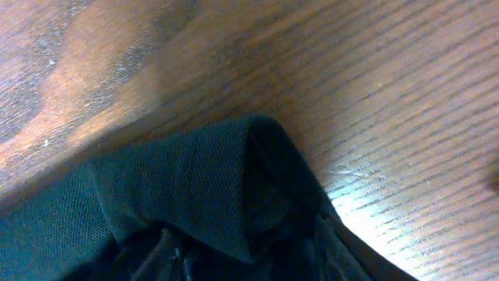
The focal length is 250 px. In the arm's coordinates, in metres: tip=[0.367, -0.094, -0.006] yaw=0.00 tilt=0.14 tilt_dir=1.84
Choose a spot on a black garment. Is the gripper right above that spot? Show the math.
Black garment: pixel (203, 201)
Where the gripper would land: (246, 232)
Error right in the picture ≈ -0.013 m
Error up in the picture ≈ 0.019 m
Picture right, in the arm's axes = (cos(yaw), sin(yaw)) = (cos(0.00), sin(0.00)) = (1.000, 0.000)
Picture up, in the arm's axes = (-sin(yaw), cos(yaw)) = (0.000, 1.000)
Move = error right × picture right + error up × picture up = -0.013 × (1.000, 0.000) + 0.019 × (0.000, 1.000) = (-0.013, 0.019) m
Goal = tip + move = (0.367, -0.094) + (-0.013, 0.019) = (0.354, -0.075) m
Length of the move = √((-0.013)² + 0.019²) = 0.023 m
Lined up (within 0.02 m)? 0.023 ≥ 0.02, so no
